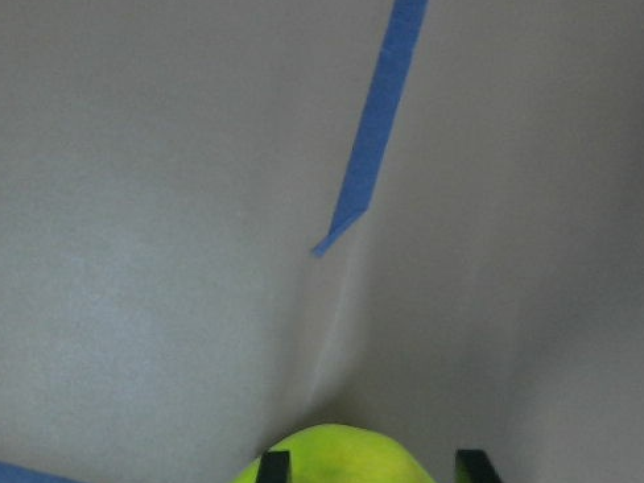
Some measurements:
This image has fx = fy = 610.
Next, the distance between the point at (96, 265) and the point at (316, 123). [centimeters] 8.3
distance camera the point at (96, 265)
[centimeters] 19.7
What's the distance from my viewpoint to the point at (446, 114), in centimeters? 19.1
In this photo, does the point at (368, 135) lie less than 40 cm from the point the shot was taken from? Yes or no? yes
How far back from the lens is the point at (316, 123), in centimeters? 19.2
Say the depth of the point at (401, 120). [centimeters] 19.1
